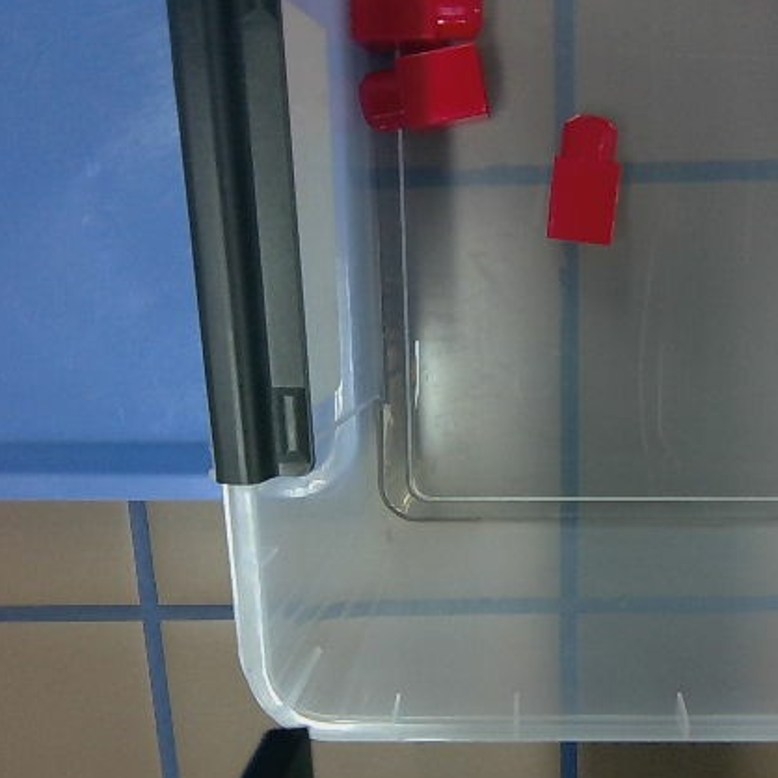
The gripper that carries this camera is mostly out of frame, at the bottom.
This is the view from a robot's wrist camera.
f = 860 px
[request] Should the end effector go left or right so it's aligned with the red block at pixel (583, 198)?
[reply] right
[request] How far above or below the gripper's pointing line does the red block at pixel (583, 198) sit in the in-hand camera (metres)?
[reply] 0.138 m up
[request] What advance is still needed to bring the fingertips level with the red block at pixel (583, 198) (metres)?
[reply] 0.253 m
